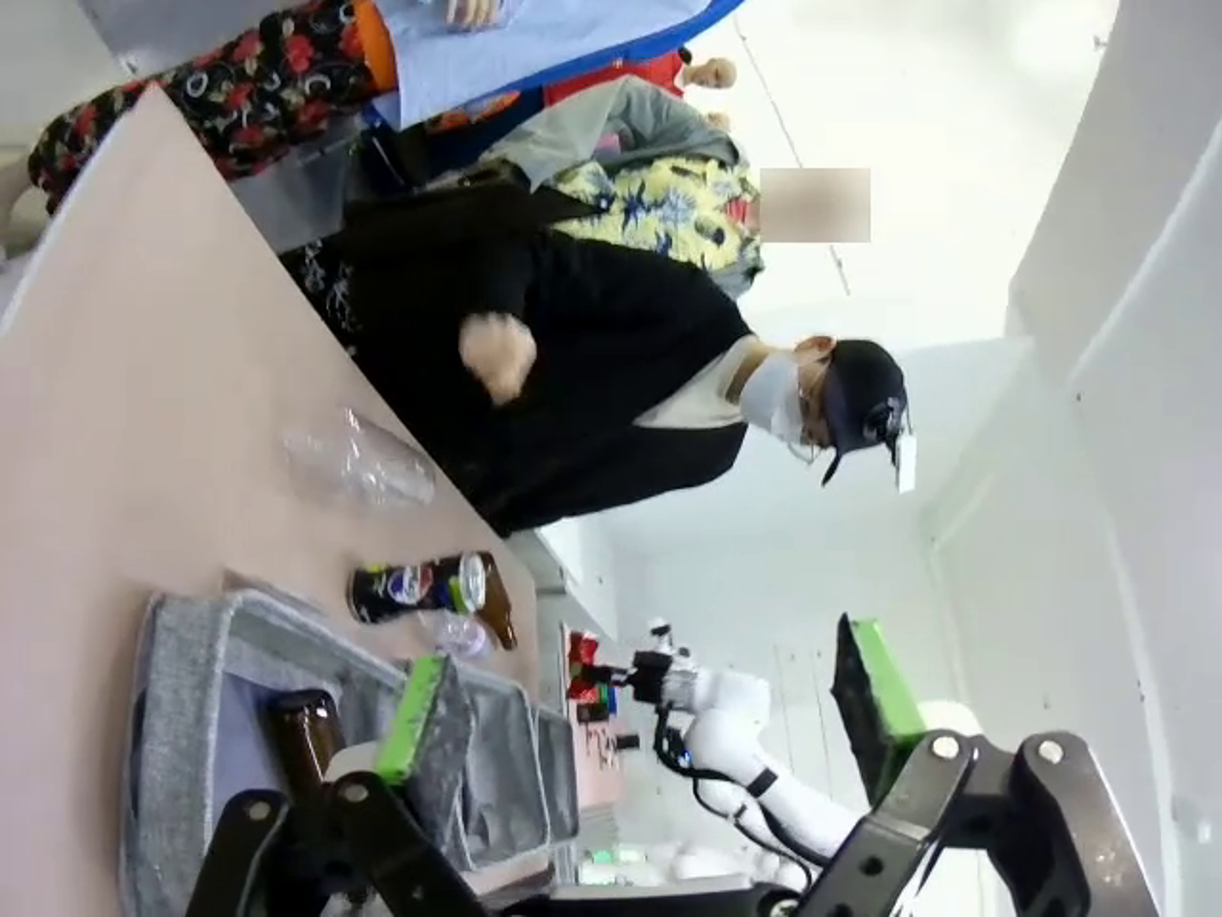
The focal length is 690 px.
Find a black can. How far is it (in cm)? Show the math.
Location: (447, 583)
Opposite edges: (416, 563), (421, 611)
Apparent span = sqrt((421 - 416)^2 + (611 - 563)^2) = 48 px
Real span: about 4.7 cm
Distance from the camera = focal length * real span / apparent span = 690 * 4.7 / 48 = 67.6 cm
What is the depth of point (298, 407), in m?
0.592
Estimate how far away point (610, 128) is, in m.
1.345
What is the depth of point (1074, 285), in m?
1.901
